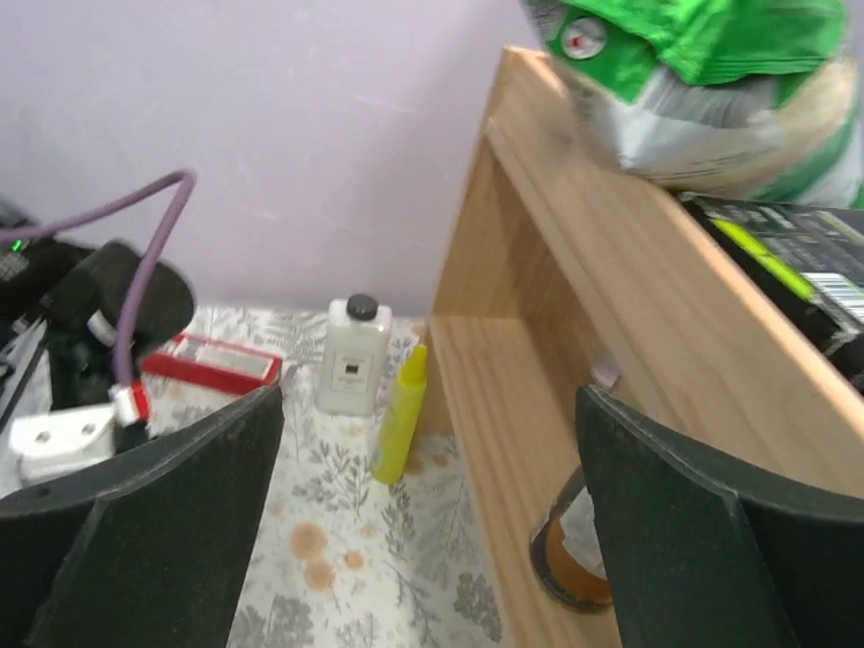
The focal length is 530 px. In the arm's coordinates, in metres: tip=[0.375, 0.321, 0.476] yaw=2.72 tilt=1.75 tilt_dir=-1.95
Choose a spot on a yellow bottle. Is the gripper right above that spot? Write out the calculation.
Yellow bottle: pixel (401, 412)
Going straight down, the gripper lands: below the image
Offset right in the image ≈ 0.038 m
Offset up in the image ≈ 0.279 m
Image right, in the arm's axes = (cos(yaw), sin(yaw)) = (cos(2.72), sin(2.72)) = (-0.912, 0.409)
Image up, in the arm's axes = (-sin(yaw), cos(yaw)) = (-0.409, -0.912)
Move = offset right × image right + offset up × image up = 0.038 × (-0.912, 0.409) + 0.279 × (-0.409, -0.912) = (-0.149, -0.239) m
Goal = tip + move = (0.375, 0.321) + (-0.149, -0.239) = (0.226, 0.082) m
Length of the move = √((-0.149)² + (-0.239)²) = 0.282 m
Lined up (within 0.02 m)? 0.282 ≥ 0.02, so no
